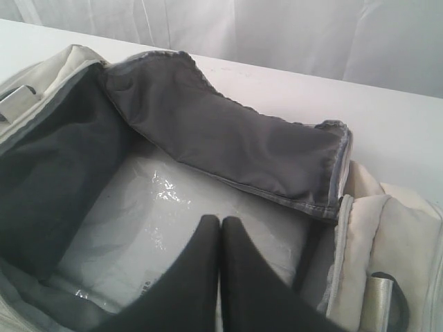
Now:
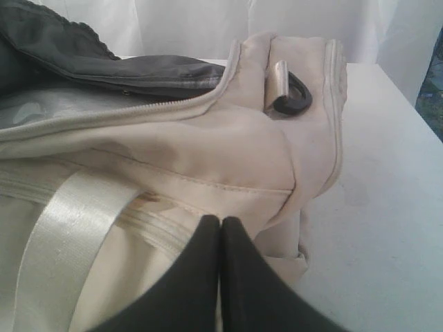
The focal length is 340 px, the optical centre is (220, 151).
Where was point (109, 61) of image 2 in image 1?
[209, 145]
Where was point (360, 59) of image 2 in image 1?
out of view
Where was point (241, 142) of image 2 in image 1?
out of view
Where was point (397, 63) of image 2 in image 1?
out of view
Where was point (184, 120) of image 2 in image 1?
out of view
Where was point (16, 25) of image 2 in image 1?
[128, 96]
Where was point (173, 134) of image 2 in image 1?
out of view
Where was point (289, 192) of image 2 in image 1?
out of view
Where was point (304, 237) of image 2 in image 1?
out of view
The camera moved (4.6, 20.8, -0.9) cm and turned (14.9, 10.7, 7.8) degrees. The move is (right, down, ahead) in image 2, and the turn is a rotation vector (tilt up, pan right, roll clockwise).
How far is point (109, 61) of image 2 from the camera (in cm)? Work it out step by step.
Match in image 1: (209, 145)
Lens distortion: small
Corrected for the turn = (209, 145) rotated by (-14.9, -10.7, -7.8) degrees = (148, 242)
Parallax in y = 242 - 61 = 181 px
Pixels from centre = 242 - 151 = 91 px
Depth = (focal length * move down - pixels from centre * move ahead) / parallax = (340 * 20.8 - 91 * (-0.9)) / 181 = (7072 - (-81.9)) / 181 = 7153.9 / 181 = 39.5 cm
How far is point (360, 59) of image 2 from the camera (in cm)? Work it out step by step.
Match in image 1: out of view, so can't triangulate
Depth ≈ 75.5 cm
